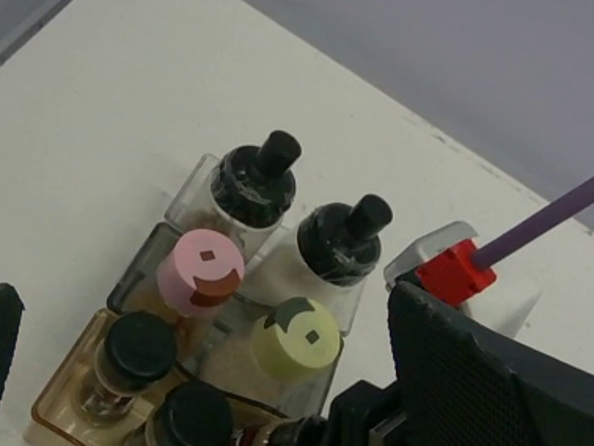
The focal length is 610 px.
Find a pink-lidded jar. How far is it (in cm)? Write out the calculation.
Position in the image: (198, 269)
Edges: (163, 261), (218, 310)
Span in pixels = √((218 - 163)² + (310 - 261)²) = 74 px
True span ≈ 4.6 cm
Depth = focal length · true span / span in pixels = 610 · 4.6 / 74 = 37.9 cm
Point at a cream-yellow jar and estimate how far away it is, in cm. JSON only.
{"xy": [296, 336], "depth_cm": 37.3}
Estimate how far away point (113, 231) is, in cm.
49.1
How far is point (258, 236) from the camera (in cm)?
44.0
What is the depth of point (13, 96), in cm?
52.1
